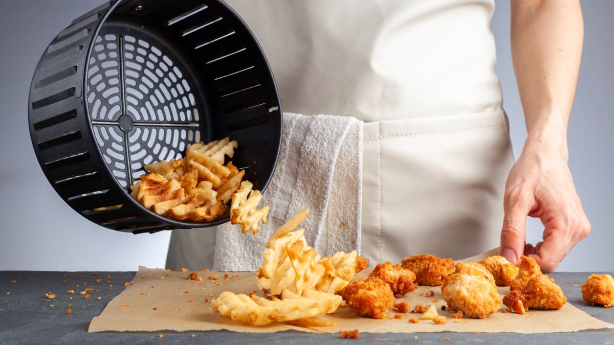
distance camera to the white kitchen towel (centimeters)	100.1
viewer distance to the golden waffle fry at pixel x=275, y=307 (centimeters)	72.4
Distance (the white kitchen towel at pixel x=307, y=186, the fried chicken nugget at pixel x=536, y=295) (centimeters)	29.2
